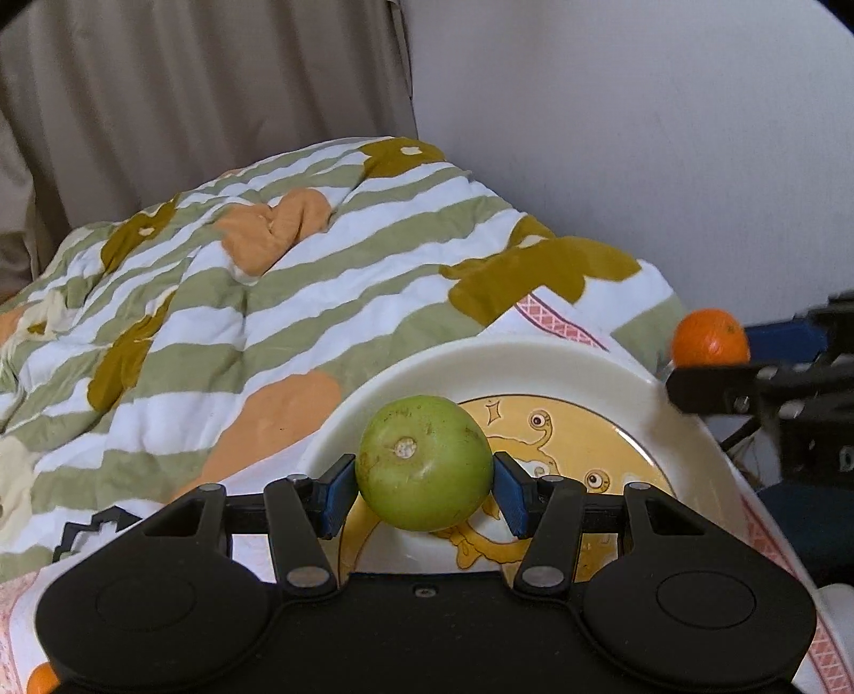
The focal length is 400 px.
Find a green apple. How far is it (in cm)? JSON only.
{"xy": [425, 462], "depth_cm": 12.6}
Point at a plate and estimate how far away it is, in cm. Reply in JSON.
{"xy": [534, 363], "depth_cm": 19.6}
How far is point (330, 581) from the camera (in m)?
0.061
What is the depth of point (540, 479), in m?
0.113
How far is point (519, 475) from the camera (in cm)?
12.0
